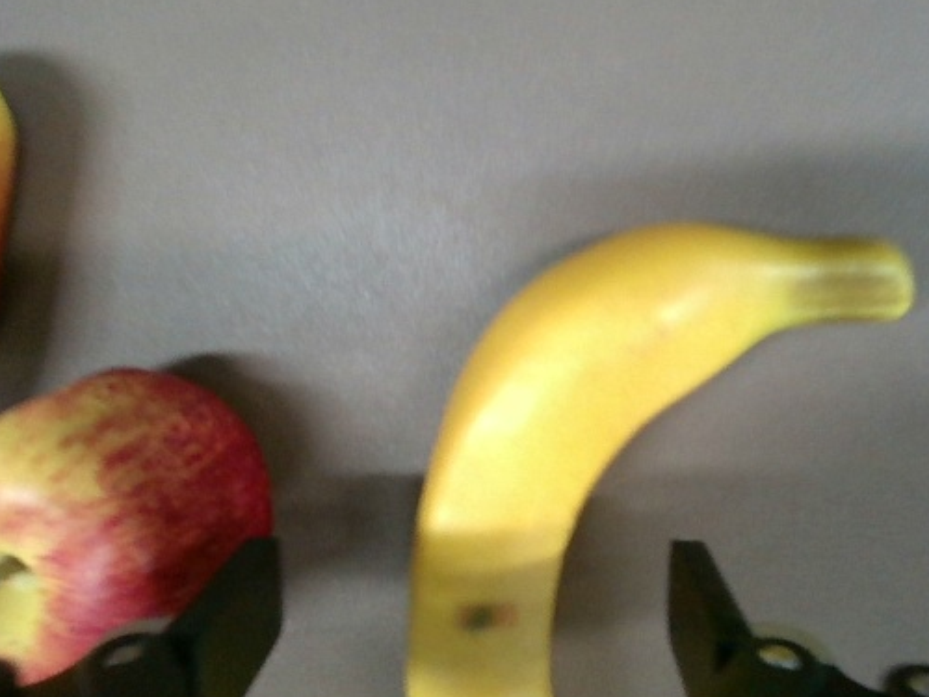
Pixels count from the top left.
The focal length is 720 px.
| the banana located at (552, 419) horizontal offset from tool tip | 0.7 inches to the right. |
| the apple located at (69, 508) horizontal offset from tool tip | 2.9 inches to the left. |
| depth at the banana located at (552, 419) | 5.6 inches. |
| vertical error from the tool axis to the banana located at (552, 419), wrist view | 1.7 inches up. |
